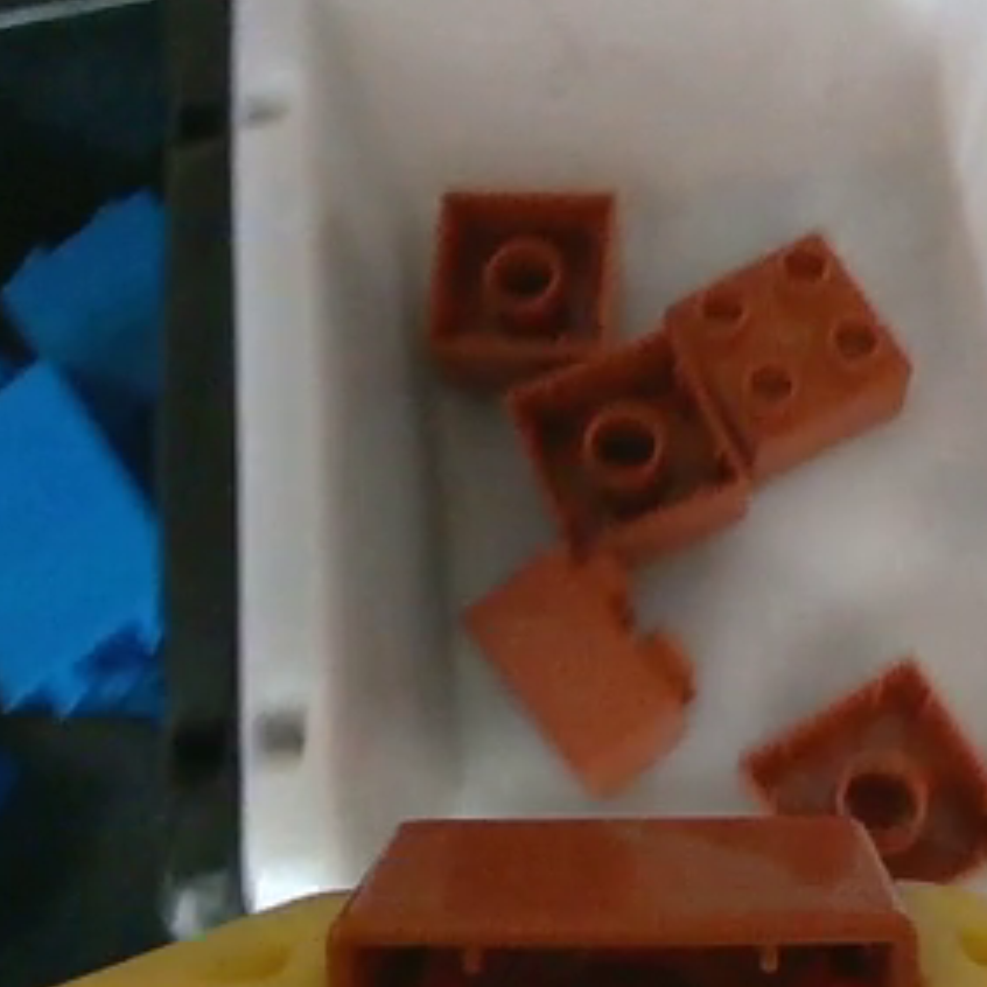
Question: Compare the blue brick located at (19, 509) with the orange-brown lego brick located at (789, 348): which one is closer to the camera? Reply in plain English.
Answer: Between the blue brick located at (19, 509) and the orange-brown lego brick located at (789, 348), the one more in the foreground is the blue brick.

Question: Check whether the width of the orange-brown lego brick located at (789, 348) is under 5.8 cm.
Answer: yes

